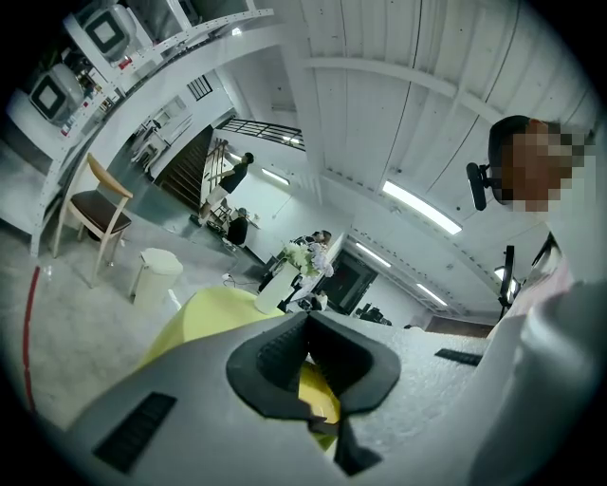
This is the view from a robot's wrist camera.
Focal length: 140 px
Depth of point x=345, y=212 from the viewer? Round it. Looks like 164 in.
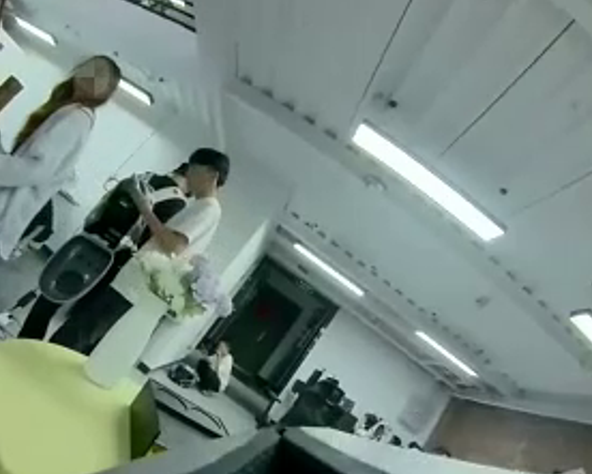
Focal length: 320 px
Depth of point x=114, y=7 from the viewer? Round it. Looks like 130 in.
